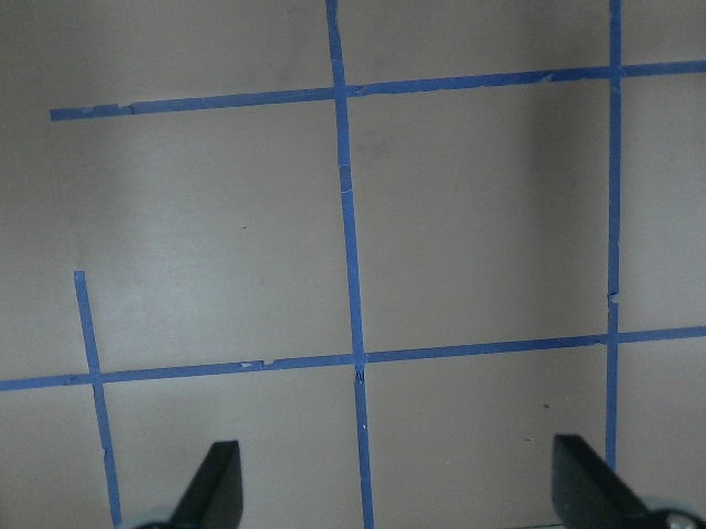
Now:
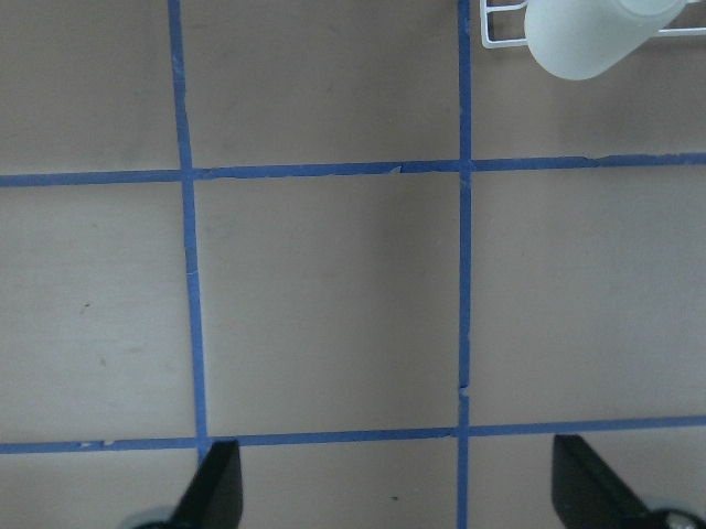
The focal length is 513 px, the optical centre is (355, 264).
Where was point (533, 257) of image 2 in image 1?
[682, 161]
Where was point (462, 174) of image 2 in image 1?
[612, 81]
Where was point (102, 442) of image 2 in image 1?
[261, 362]
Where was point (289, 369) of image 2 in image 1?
[441, 283]
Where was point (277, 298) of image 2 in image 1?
[429, 212]
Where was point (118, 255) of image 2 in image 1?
[275, 176]
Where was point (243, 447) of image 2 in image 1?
[397, 362]
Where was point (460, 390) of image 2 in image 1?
[610, 297]
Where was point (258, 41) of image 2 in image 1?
out of view
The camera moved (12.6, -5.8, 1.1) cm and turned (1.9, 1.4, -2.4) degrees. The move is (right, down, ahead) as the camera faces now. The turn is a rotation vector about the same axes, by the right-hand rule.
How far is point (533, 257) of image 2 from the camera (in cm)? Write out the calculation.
Match in image 1: (682, 161)
Lens distortion: small
Without the rotation = (682, 161) rotated by (-1.9, -1.4, 2.4) degrees = (666, 193)
Shift in x = 666 - 533 = 133 px
Pixels from centre = 666 - 355 = 311 px
Depth = (focal length * move right - pixels from centre * move ahead) / shift = (513 * 12.6 - 311 * 1.1) / 133 = (6463.8 - 342.1) / 133 = 6121.7 / 133 = 46.0 cm
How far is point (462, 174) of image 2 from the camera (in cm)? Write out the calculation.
Match in image 1: (612, 81)
Lens distortion: small
Without the rotation = (612, 81) rotated by (-1.9, -1.4, 2.4) degrees = (601, 112)
Shift in x = 601 - 462 = 139 px
Pixels from centre = 601 - 355 = 246 px
Depth = (focal length * move right - pixels from centre * move ahead) / shift = (513 * 12.6 - 246 * 1.1) / 139 = (6463.8 - 270.6) / 139 = 6193.2 / 139 = 44.6 cm
